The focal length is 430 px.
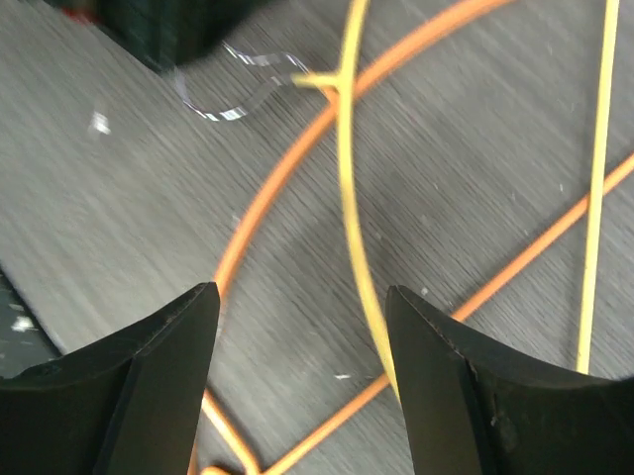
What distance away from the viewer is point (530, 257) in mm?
195

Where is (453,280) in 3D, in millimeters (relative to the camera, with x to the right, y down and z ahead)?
(64, 20, 204)

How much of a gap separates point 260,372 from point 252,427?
1.10 inches

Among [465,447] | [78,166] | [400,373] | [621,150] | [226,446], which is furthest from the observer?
[78,166]

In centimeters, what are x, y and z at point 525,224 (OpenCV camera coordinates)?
(9.7, -0.6, 20.0)

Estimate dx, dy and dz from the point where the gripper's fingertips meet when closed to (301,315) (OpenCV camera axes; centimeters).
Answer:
(-0.2, 1.9, 6.5)

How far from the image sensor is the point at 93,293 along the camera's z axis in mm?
232

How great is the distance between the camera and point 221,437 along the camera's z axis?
216 millimetres

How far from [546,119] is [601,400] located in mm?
188

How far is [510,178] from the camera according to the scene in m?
0.202

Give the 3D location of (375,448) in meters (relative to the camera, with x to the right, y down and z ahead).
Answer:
(0.028, 0.102, 0.205)

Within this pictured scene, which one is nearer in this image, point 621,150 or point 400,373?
point 400,373

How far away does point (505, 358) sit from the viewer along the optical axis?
8.2 cm

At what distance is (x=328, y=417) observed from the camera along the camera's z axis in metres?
0.209

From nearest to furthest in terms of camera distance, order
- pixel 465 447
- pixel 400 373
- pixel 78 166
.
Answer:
pixel 465 447 < pixel 400 373 < pixel 78 166

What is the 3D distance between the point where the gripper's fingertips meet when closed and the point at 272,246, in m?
0.073

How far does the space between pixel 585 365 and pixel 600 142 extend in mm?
101

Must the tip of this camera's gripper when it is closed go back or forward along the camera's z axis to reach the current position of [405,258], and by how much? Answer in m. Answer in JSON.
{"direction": "forward", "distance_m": 0.059}

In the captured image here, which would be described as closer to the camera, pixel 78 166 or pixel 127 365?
pixel 127 365

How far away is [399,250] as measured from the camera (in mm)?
208

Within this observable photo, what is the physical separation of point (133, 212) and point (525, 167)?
0.658 ft

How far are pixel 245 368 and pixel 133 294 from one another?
0.073 m

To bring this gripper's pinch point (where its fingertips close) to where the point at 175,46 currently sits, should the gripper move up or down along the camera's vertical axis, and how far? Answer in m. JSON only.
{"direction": "up", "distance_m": 0.070}

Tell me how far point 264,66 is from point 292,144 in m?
0.045

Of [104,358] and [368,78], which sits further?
[368,78]

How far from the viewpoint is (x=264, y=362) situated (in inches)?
8.48

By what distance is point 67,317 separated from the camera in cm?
23.4
